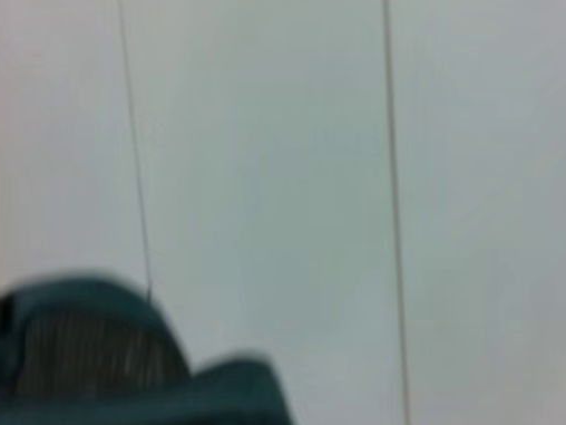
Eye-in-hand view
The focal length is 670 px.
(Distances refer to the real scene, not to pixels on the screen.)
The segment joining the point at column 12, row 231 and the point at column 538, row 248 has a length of 78 cm.
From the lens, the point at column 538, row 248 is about 47 cm away.
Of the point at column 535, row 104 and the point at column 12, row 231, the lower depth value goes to the point at column 535, row 104.
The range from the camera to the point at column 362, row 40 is 54 cm.
